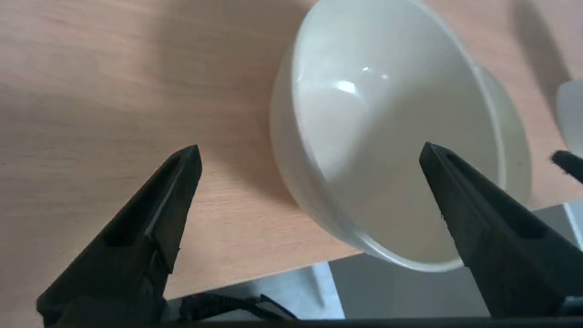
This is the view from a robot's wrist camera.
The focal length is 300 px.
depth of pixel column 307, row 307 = 39.9 inches
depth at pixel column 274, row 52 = 6.7 inches
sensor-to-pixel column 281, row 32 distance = 6.9 inches
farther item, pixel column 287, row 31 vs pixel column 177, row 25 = Pixel column 287, row 31
